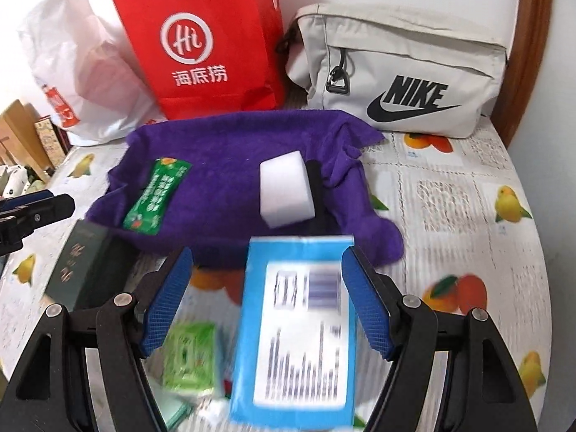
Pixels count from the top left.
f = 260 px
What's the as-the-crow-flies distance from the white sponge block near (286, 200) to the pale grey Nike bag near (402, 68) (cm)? About 23.0 centimeters
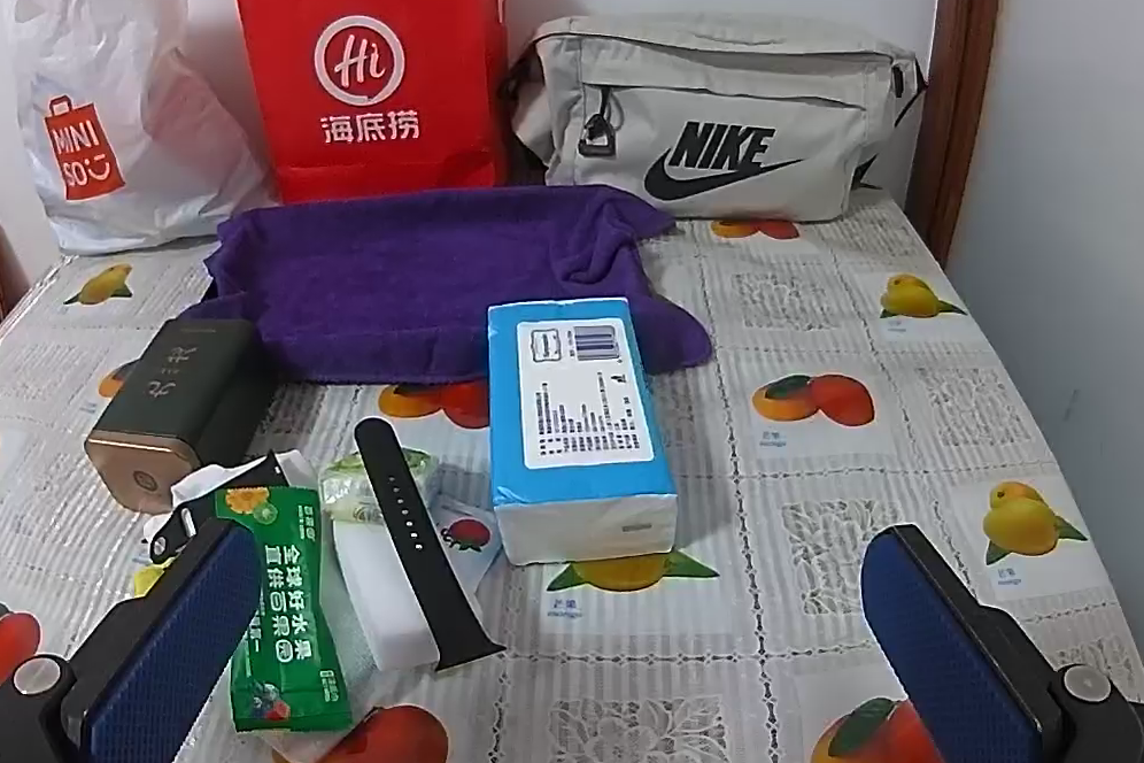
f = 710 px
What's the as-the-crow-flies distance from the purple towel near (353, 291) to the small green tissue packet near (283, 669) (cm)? About 33.9 centimeters
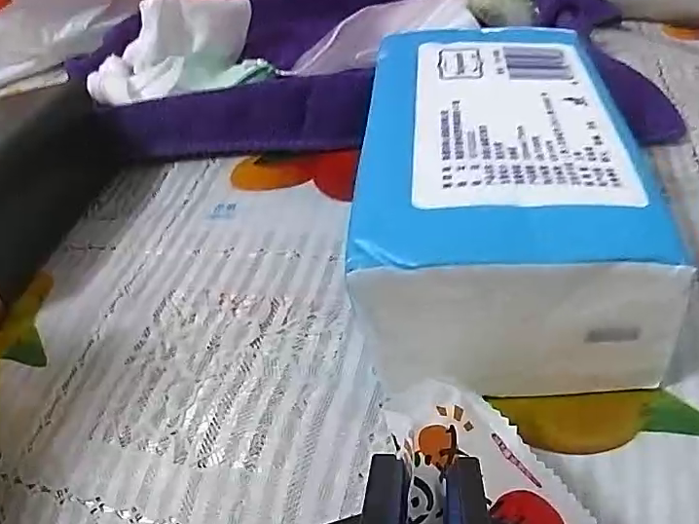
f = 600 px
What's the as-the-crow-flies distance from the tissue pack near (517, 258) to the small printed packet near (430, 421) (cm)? About 4.3 centimeters
